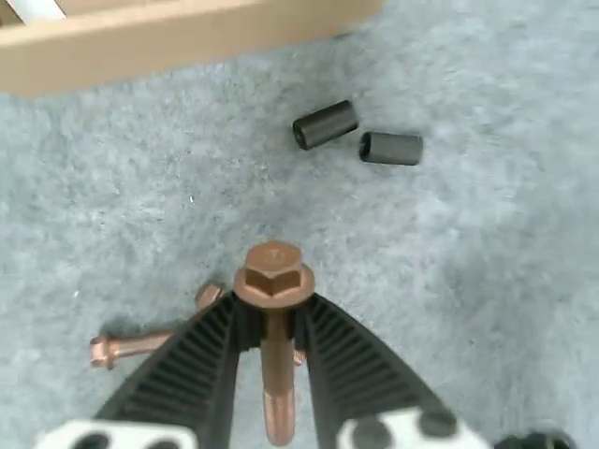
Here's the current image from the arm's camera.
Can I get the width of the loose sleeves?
0.7 inches
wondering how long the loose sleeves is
1.5 inches
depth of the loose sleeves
9.4 inches
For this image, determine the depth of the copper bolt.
4.3 inches
